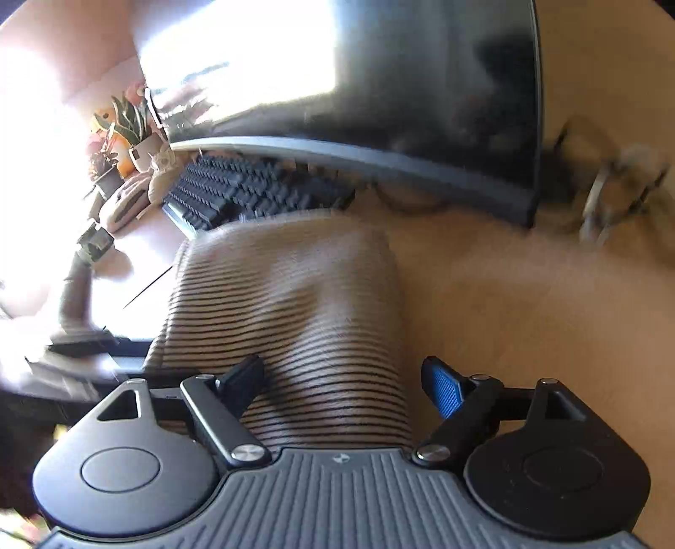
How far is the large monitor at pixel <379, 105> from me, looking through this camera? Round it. 17 cm
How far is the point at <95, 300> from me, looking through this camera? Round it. 39 cm
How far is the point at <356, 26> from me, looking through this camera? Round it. 13 cm
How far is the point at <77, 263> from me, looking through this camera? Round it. 45 cm
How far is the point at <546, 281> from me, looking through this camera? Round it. 20 cm
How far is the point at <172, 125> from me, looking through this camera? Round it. 45 cm
